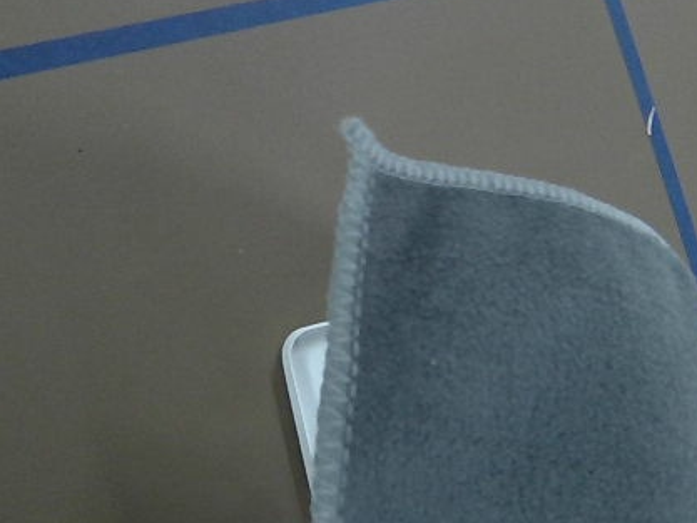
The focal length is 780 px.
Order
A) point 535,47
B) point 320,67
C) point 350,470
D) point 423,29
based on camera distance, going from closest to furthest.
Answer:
point 350,470 < point 320,67 < point 423,29 < point 535,47

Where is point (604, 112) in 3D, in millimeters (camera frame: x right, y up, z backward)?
(120, 70, -375)

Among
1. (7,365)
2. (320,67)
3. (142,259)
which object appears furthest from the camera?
(320,67)

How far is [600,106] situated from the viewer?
0.37 metres

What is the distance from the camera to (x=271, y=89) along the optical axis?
30.3 cm

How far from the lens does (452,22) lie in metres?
0.34

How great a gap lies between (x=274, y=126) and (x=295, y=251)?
0.164ft

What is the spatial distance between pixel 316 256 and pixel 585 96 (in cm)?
15.8

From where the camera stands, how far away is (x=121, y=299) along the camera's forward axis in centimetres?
27.2

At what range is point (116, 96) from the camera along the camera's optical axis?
277 mm

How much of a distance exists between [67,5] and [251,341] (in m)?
0.14

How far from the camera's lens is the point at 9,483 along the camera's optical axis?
25.1 centimetres

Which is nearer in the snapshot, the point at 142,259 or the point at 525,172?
the point at 142,259

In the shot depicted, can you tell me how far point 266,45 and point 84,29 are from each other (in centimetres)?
7.0

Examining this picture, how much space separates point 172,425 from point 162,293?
4.7cm

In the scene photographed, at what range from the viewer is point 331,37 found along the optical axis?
317mm

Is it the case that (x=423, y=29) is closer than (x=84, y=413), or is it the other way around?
(x=84, y=413)

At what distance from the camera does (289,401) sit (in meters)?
0.29

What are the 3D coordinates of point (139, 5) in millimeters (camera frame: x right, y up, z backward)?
(-78, 95, -284)

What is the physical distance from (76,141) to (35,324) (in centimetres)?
6.6

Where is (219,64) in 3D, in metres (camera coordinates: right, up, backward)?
(-0.049, 0.076, -0.295)

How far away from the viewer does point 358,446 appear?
0.20 m
